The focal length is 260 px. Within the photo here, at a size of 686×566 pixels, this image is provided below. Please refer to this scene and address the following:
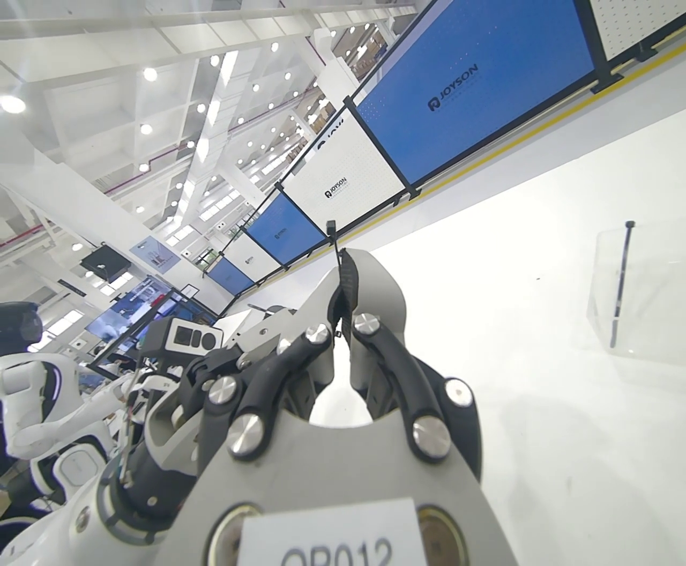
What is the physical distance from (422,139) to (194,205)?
20.998 feet

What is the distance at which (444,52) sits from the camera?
66.27 inches

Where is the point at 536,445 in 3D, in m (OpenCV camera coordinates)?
(0.136, 0.125, 0.171)

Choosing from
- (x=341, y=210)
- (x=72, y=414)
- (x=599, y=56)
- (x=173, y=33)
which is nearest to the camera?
(x=72, y=414)

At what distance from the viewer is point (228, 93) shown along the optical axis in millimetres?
5596

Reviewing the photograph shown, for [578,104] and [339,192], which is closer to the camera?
[578,104]

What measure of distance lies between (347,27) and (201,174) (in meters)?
5.63

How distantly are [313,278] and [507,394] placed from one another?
8.553 feet

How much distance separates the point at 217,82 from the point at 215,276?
14.836 ft

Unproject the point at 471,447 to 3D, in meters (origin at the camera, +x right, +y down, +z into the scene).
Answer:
(0.032, 0.046, 0.061)

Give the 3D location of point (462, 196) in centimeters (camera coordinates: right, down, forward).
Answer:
(85.1, -53.1, 175.3)

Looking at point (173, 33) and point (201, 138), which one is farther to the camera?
point (201, 138)

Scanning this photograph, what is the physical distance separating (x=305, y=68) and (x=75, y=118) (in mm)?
5157

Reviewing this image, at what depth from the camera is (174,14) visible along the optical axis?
13.786ft

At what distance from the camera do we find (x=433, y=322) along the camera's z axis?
31.7 centimetres

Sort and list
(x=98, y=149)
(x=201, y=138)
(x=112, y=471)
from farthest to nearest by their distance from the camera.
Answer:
(x=201, y=138) > (x=98, y=149) > (x=112, y=471)

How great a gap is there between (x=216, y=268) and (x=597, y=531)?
5281 mm

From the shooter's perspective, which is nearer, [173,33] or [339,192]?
[339,192]

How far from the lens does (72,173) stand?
4316 mm

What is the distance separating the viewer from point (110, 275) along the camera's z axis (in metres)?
4.73

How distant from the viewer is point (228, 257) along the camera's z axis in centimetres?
434.8

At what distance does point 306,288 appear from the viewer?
2723 mm

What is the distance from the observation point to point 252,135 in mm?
6436
